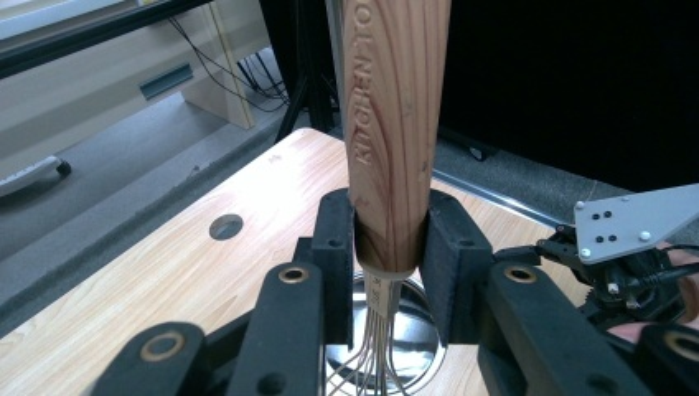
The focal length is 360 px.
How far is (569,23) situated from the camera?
91.8cm

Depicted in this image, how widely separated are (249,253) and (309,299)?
43.6 cm

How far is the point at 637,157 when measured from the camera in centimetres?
104.4

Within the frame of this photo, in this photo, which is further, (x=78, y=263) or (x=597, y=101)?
(x=78, y=263)

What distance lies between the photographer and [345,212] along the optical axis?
91 millimetres

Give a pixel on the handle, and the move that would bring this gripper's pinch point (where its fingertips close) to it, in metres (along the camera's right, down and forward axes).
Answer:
[394,124], offset (0.000, -0.023, -0.036)

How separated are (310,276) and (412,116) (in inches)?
1.56

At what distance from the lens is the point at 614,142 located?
105.1 centimetres

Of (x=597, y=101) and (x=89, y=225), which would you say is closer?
(x=597, y=101)

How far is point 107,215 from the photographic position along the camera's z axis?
1389 mm

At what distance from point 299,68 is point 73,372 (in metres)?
1.203

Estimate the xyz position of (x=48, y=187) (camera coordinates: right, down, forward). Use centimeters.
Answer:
(-130.5, -4.6, 153.5)

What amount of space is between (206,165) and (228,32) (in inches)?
21.80

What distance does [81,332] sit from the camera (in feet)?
1.365

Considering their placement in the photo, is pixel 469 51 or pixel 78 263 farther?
pixel 78 263

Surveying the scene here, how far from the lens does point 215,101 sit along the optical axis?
1.725 metres

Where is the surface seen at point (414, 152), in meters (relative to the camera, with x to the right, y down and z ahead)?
(0.015, -0.010, 0.081)

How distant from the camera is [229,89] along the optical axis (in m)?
1.549
